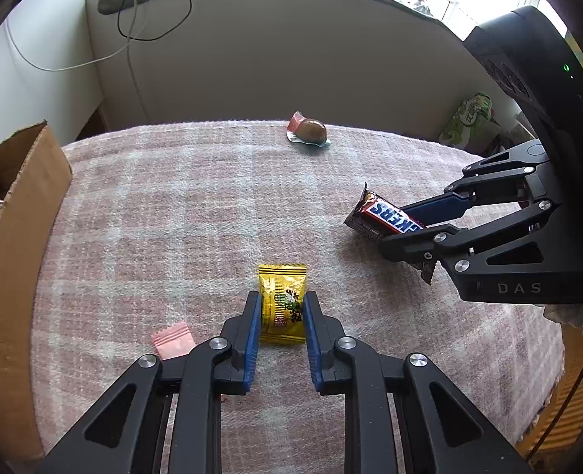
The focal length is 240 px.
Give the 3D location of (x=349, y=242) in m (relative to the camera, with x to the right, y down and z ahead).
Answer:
(0.040, 0.004, 0.161)

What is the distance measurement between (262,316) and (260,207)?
77mm

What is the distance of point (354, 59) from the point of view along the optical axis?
461 mm

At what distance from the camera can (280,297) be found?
11.8cm

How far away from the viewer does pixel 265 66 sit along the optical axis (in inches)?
17.80

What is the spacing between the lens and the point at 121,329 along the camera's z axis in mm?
103

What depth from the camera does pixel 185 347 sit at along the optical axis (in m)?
0.105

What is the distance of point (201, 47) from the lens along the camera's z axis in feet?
1.223

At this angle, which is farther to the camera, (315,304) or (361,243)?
(361,243)

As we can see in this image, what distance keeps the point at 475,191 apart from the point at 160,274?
20.8cm

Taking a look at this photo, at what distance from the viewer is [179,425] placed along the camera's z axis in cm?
3.9

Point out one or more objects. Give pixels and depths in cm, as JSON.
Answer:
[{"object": "yellow candy", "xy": [282, 303], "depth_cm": 11.6}, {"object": "checked tablecloth", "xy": [172, 213], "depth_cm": 14.6}]

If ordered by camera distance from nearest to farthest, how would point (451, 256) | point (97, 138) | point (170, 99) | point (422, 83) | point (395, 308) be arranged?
1. point (451, 256)
2. point (395, 308)
3. point (97, 138)
4. point (170, 99)
5. point (422, 83)

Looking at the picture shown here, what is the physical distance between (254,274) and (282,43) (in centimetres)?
53.8

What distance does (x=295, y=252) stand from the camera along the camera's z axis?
14.9 cm

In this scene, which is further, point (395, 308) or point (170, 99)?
point (170, 99)

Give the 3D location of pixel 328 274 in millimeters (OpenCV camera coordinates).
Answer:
(24, 24, 146)

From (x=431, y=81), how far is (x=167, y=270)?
2.688 ft
